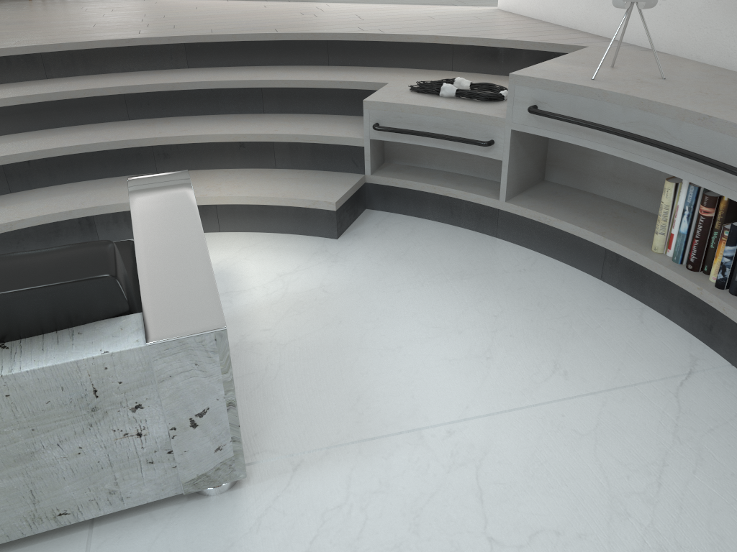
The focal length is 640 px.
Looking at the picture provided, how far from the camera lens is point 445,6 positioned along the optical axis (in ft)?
14.0

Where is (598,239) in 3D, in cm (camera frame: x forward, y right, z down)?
(235, 85, -6)

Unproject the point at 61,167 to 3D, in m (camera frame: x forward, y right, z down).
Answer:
(2.91, -1.40, -0.41)

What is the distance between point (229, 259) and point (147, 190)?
109 cm

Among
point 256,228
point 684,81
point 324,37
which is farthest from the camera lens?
point 324,37

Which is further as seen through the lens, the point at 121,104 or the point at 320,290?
the point at 121,104

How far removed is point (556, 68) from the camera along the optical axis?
97.1 inches

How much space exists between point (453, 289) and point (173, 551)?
52.2 inches

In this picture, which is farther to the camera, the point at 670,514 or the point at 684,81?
the point at 684,81

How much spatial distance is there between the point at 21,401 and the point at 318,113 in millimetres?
2345

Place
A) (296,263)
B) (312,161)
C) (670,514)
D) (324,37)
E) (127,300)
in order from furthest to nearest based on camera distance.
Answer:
(324,37) → (312,161) → (296,263) → (670,514) → (127,300)

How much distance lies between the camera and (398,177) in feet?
9.57

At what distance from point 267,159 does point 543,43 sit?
1410 mm

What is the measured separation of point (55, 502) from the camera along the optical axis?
1.36 m

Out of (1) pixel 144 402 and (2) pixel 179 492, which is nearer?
(1) pixel 144 402

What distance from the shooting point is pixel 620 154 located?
2.17 meters

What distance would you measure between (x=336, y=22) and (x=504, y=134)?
5.47 ft

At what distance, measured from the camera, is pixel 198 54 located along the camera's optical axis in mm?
3482

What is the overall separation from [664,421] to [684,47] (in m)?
1.63

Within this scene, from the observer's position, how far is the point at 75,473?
1.33 m

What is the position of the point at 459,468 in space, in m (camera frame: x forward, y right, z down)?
(1.59, 0.23, 0.53)

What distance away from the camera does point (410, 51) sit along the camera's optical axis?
333 cm

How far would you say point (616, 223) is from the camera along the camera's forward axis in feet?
7.98
